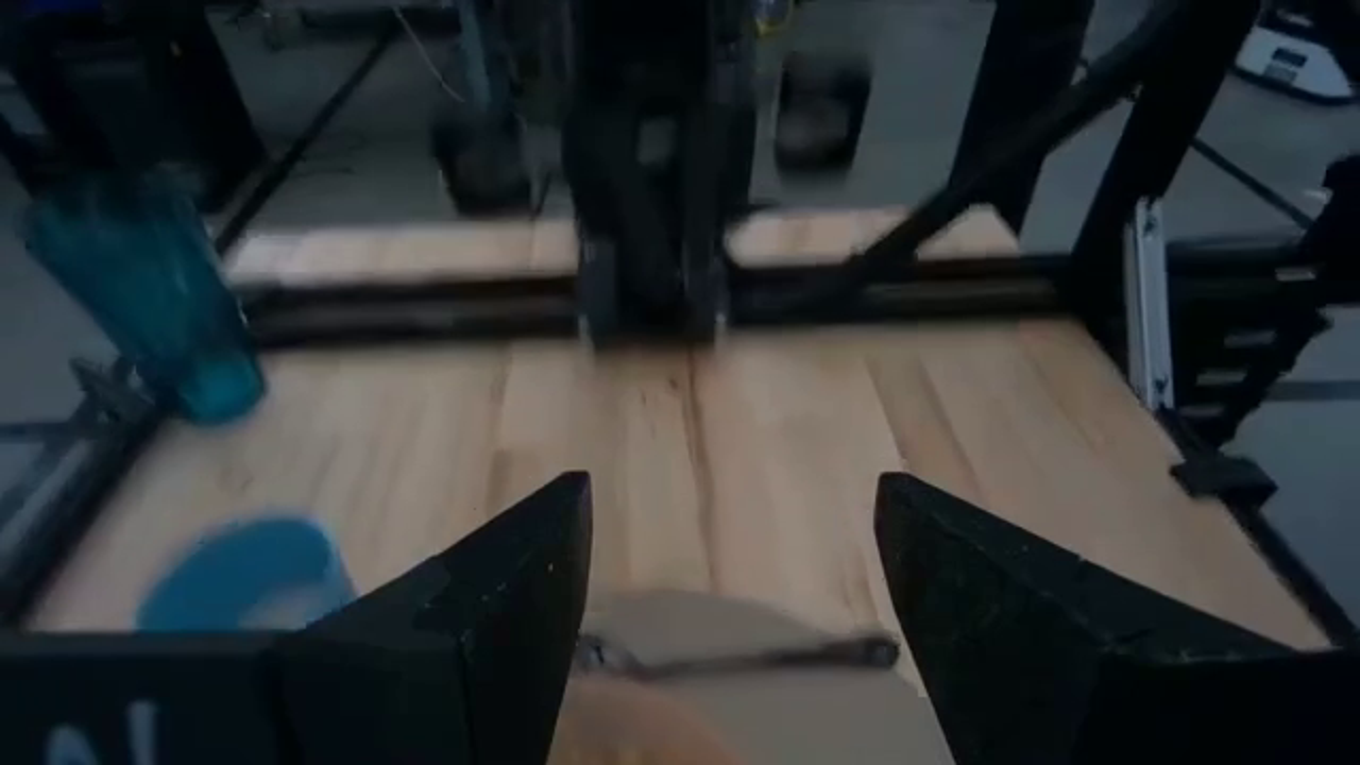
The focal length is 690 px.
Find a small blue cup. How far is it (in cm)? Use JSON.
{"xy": [266, 562], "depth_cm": 31.7}
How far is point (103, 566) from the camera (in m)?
0.415
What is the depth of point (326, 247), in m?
0.671
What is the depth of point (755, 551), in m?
0.420
